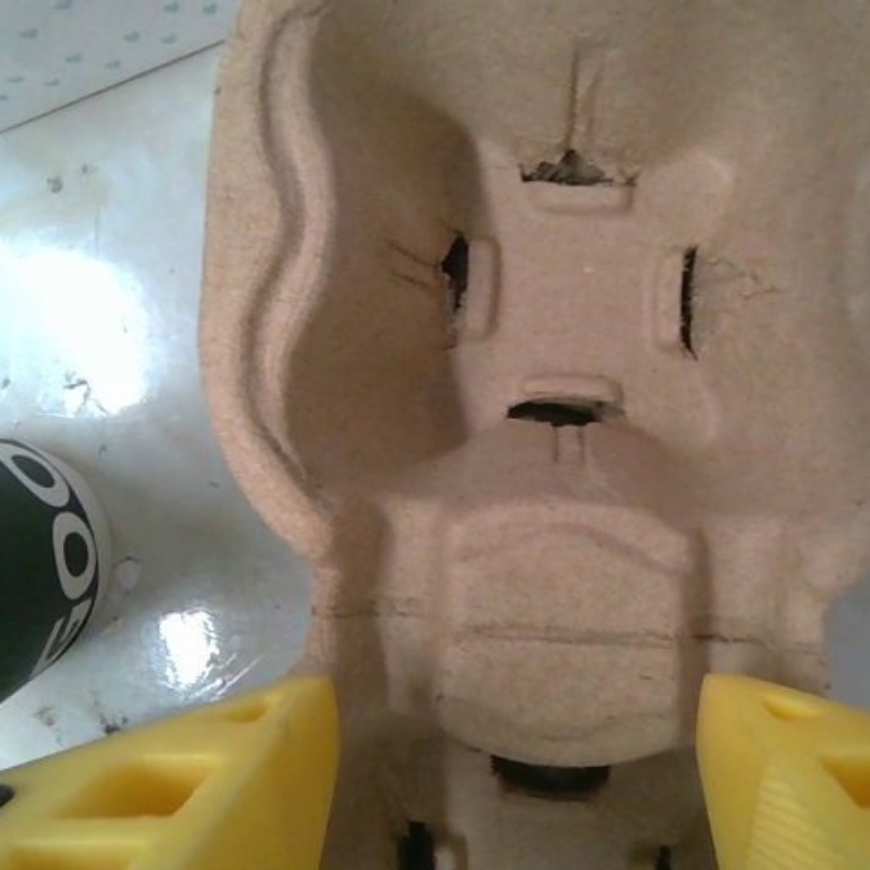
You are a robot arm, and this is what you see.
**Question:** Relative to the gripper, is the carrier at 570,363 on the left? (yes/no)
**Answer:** No.

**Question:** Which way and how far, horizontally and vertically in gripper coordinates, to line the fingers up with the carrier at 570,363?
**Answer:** 1.0 centimeters to the right / 2.7 centimeters up.

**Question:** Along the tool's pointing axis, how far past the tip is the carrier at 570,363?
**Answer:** 6.1 centimeters.

